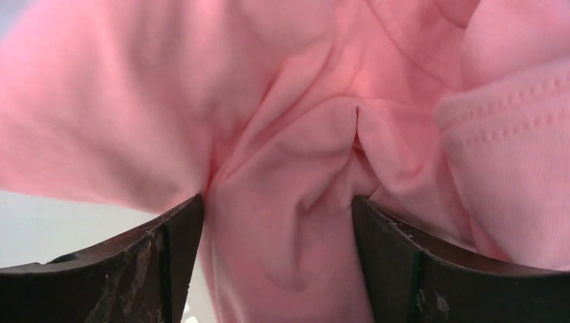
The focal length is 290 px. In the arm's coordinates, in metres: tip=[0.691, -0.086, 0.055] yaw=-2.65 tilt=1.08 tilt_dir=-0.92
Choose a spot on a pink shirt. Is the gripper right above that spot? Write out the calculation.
Pink shirt: at (282, 121)
Where the gripper would land: (277, 203)
Error right in the image ≈ 0.007 m
Error up in the image ≈ 0.038 m
Image right, in the arm's axes = (cos(yaw), sin(yaw)) = (cos(-2.65), sin(-2.65)) = (-0.882, -0.472)
Image up, in the arm's axes = (-sin(yaw), cos(yaw)) = (0.472, -0.882)
Move = error right * image right + error up * image up = 0.007 * (-0.882, -0.472) + 0.038 * (0.472, -0.882) = (0.012, -0.037) m
New position = tip + move = (0.691, -0.086) + (0.012, -0.037) = (0.703, -0.123) m
Length of the move = sqrt(0.012^2 + (-0.037)^2) = 0.039 m
Lined up (within 0.02 m)? 0.039 >= 0.02, so no
